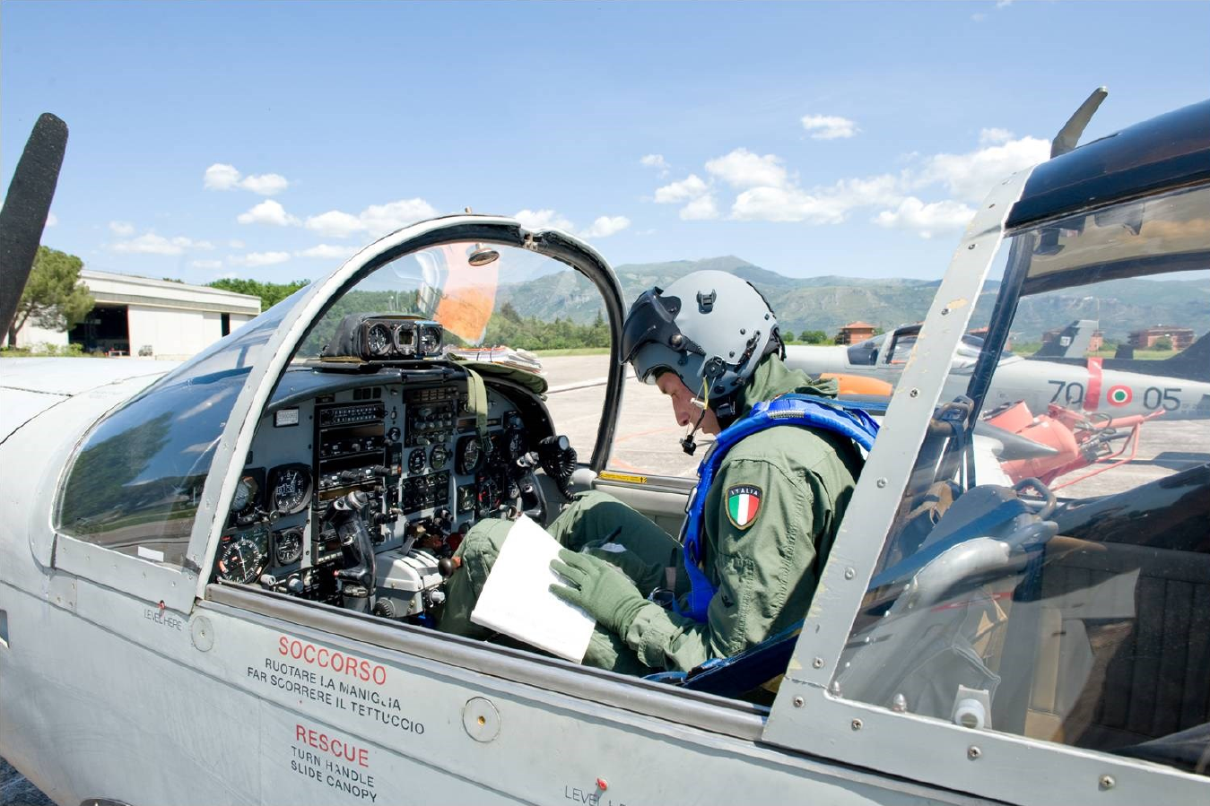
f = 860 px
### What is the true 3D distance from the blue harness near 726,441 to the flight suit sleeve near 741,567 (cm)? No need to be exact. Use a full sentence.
The distance separating the blue harness near 726,441 and the flight suit sleeve near 741,567 is roughly 24 centimetres.

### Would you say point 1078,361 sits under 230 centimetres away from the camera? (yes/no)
yes

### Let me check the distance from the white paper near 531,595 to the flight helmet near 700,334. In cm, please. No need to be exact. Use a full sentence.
The segment joining the white paper near 531,595 and the flight helmet near 700,334 has a length of 57 centimetres.

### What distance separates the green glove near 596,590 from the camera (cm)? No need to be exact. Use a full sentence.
The distance from the camera to the green glove near 596,590 is 143 centimetres.

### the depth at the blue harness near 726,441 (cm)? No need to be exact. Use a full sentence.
The estimated depth of the blue harness near 726,441 from the camera is 142 centimetres.

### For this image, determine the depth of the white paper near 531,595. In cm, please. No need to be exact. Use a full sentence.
Seen from the camera, the white paper near 531,595 lies at a depth of 143 centimetres.

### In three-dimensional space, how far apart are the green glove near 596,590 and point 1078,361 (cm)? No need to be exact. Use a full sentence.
The straight-line distance between the green glove near 596,590 and point 1078,361 is 79 centimetres.

